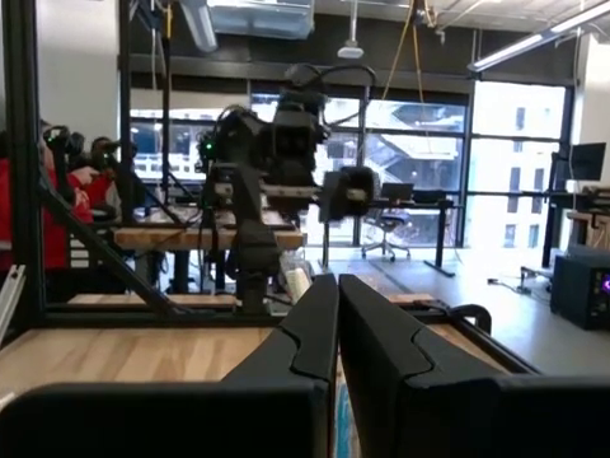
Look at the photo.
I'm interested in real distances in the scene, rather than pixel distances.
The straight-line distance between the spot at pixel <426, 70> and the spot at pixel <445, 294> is 2.47 m.
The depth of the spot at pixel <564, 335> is 2.77 m.
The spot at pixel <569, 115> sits 4.68 m from the camera.
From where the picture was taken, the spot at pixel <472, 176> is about 4.76 m away.
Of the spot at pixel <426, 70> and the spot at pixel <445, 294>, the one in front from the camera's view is the spot at pixel <445, 294>.
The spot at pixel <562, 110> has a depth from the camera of 4.69 m.
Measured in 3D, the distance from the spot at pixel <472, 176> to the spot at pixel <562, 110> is 1.27 m.
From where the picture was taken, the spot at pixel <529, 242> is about 4.88 m away.
